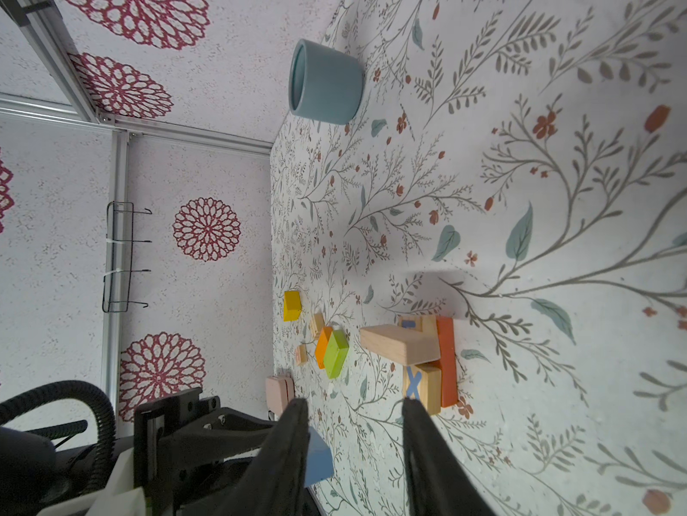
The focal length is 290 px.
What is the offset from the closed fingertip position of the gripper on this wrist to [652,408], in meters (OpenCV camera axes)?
(0.130, 0.012, 0.024)

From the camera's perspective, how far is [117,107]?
712 mm

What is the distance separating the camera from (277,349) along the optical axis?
0.76 metres

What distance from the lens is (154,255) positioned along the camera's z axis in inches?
30.21

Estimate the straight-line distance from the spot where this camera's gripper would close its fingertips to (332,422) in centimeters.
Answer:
38.3

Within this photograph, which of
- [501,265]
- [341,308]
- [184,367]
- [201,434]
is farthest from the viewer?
[184,367]

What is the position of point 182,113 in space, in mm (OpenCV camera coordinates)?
(-408, -344, 741)

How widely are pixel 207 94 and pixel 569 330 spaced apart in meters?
0.78

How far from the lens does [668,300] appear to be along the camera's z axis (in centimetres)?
11.4

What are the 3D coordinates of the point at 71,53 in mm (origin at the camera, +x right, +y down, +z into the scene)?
(-507, -357, 550)

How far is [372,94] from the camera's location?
32.5 centimetres

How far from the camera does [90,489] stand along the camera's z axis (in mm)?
194

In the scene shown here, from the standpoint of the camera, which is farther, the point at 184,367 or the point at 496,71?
the point at 184,367

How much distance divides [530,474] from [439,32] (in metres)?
0.30

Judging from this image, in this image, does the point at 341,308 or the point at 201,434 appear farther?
the point at 341,308

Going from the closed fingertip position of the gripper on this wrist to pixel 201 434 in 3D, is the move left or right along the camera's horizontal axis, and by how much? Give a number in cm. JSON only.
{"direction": "left", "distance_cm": 9.9}

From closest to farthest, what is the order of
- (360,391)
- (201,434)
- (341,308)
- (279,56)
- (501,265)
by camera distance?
(501,265), (201,434), (360,391), (341,308), (279,56)

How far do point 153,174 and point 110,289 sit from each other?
0.954 ft

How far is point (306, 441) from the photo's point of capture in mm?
94

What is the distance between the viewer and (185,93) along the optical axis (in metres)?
0.67

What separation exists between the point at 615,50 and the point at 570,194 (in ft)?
0.21

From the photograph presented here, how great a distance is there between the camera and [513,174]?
174mm

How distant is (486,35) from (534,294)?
16.5 centimetres

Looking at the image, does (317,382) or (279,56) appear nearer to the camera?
(317,382)

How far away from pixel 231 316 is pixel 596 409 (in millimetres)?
828

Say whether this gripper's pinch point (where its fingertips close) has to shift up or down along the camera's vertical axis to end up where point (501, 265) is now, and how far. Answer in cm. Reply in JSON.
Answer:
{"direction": "up", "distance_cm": 4.4}

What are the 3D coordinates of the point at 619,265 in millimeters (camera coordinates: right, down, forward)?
(128, 3, 128)
